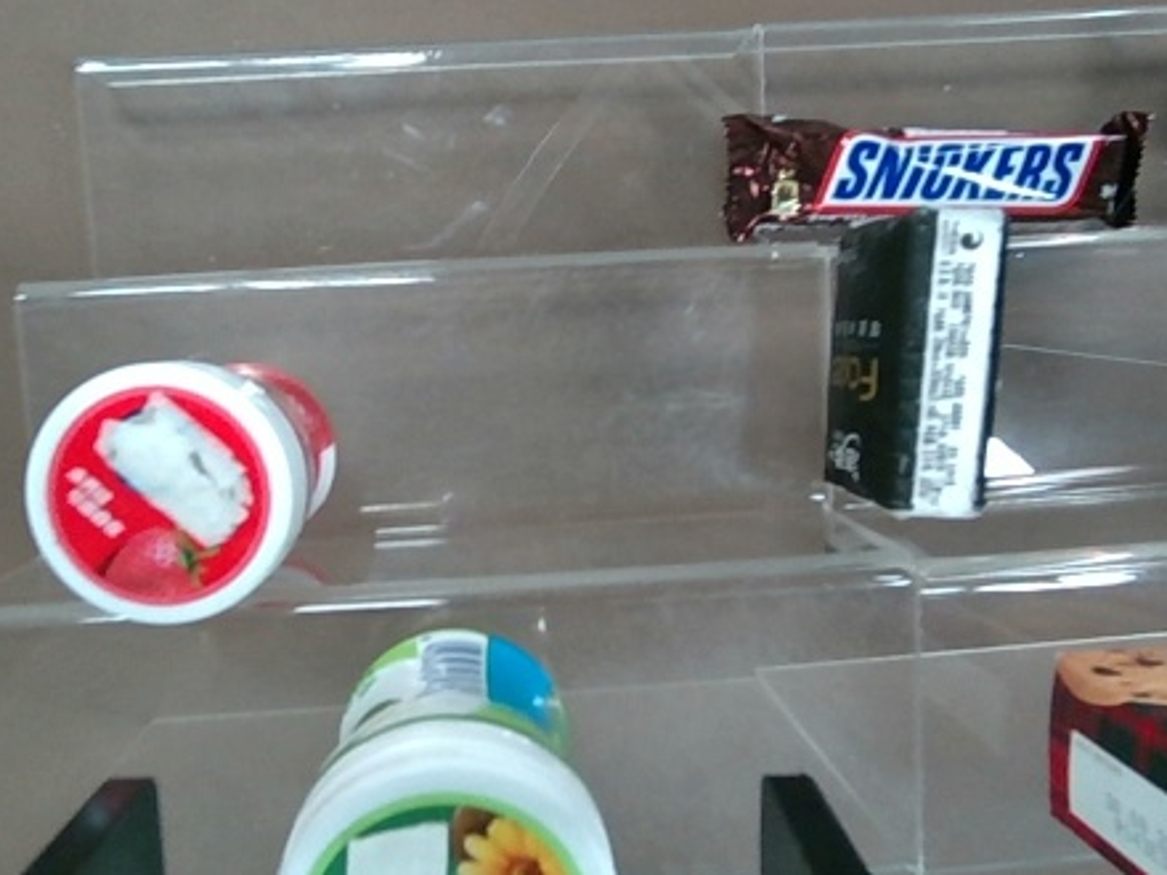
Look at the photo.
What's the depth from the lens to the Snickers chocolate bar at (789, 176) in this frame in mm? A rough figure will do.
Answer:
345 mm
